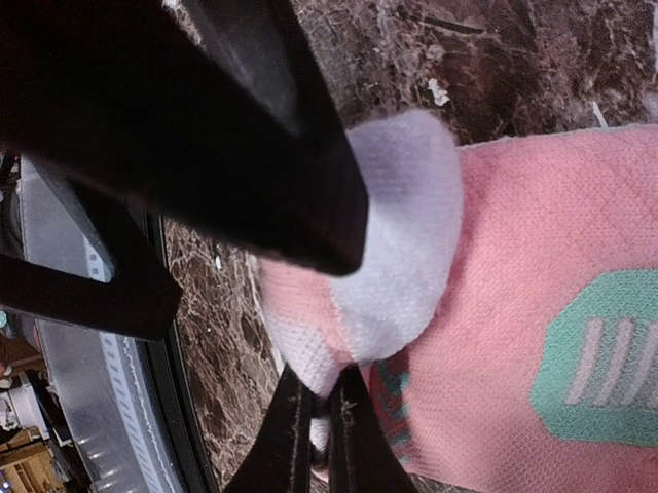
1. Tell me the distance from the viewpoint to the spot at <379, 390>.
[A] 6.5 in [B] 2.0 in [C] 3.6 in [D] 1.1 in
[C] 3.6 in
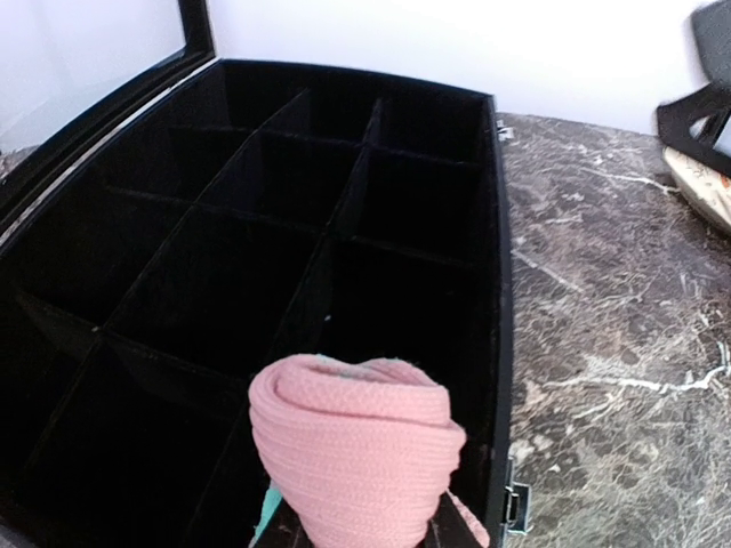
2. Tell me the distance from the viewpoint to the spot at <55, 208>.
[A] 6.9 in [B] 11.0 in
[A] 6.9 in
